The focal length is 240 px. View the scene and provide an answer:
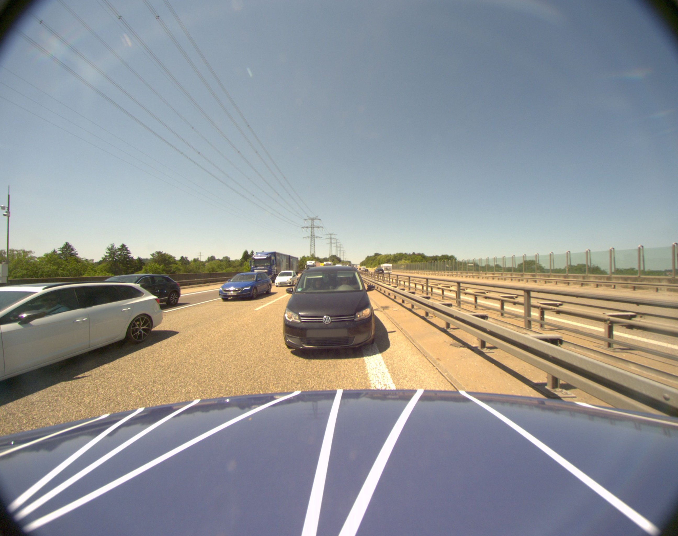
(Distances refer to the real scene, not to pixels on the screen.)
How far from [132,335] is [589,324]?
8.96 metres

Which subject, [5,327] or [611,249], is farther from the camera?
[611,249]

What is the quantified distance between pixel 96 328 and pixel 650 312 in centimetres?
1793

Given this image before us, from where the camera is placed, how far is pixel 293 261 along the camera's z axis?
41.3 metres

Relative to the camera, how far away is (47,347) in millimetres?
3630

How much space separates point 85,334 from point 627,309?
712 inches

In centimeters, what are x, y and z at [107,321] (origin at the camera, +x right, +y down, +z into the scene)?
(-450, 98, 461)

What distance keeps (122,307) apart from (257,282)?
8557 millimetres

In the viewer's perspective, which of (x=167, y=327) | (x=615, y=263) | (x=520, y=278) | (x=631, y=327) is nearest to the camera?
(x=631, y=327)

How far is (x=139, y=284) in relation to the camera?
32.3 ft

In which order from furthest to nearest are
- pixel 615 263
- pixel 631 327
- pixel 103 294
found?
pixel 615 263
pixel 103 294
pixel 631 327

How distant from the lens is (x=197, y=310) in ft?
34.9

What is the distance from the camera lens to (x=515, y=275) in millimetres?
32725

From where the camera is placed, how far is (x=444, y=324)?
4.62 metres

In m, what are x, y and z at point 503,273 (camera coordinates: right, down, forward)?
(24.09, 0.39, 35.09)

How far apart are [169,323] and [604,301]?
2115 cm

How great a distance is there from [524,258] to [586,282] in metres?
9.56

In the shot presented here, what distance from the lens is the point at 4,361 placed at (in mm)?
3142

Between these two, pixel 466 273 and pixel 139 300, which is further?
pixel 466 273

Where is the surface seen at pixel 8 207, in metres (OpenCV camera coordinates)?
(-16.47, -3.14, 11.83)

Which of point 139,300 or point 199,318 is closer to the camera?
point 139,300

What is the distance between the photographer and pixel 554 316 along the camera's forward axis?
16.0 feet

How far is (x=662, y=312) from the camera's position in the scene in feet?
32.4
